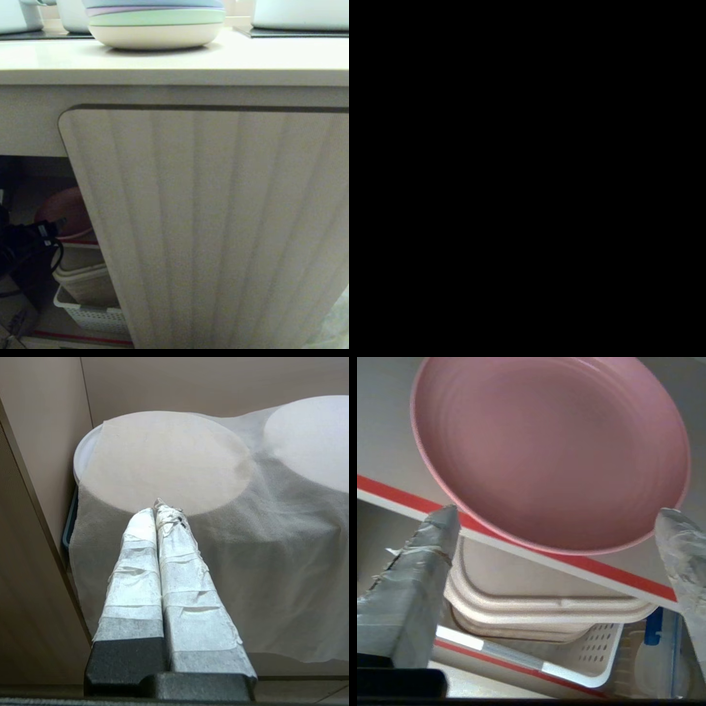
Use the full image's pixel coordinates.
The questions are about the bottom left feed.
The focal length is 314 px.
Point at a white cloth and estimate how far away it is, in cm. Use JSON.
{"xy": [302, 561], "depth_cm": 37.1}
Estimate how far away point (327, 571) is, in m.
0.380
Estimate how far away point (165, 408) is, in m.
0.594
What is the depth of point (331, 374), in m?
0.537
